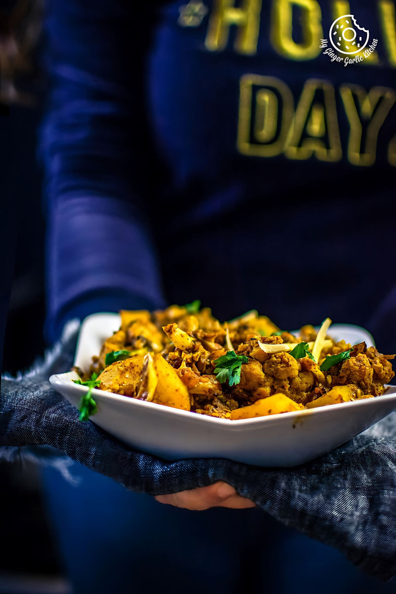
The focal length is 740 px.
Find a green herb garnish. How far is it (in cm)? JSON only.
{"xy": [87, 398], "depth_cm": 49.5}
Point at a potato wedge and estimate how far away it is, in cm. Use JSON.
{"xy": [267, 407], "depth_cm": 48.2}
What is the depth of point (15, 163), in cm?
44.1
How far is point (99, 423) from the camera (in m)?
0.52
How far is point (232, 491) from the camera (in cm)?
47.9
